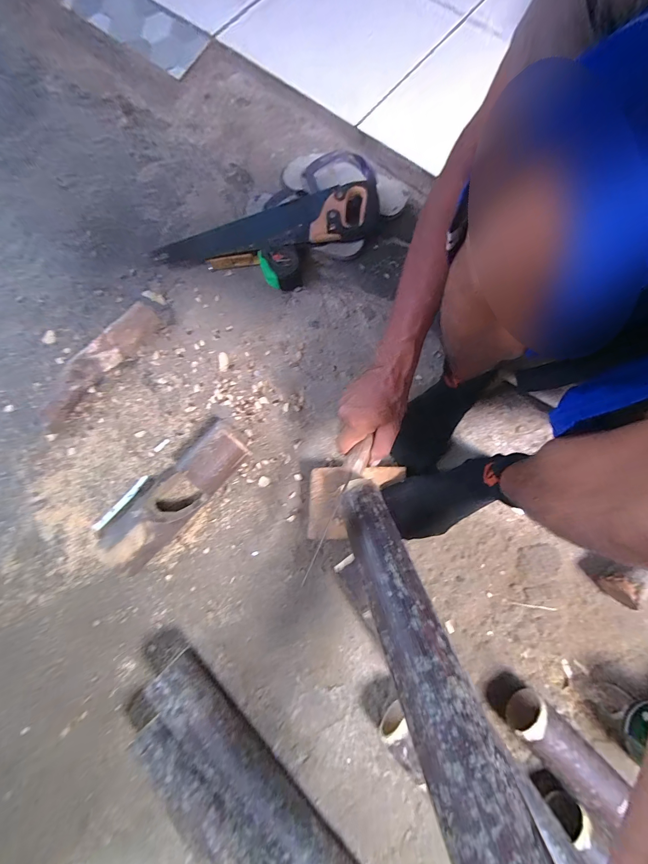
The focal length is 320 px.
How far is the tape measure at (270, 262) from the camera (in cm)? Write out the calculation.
Opposite edges: (208, 267), (303, 267)
Physical span ~ 18.5 cm
Span in the image = 303 - 208 = 95 px
Depth = focal length * physical span / span in the image = 320 * 18.5 / 95 = 62.3 cm
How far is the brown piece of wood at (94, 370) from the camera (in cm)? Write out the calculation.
Opposite edges: (41, 418), (163, 299)
Physical span ~ 31.0 cm
Span in the image = sqrt((163 - 41)**2 + (418 - 299)**2) = 170 px
Depth = focal length * physical span / span in the image = 320 * 31.0 / 170 = 58.4 cm
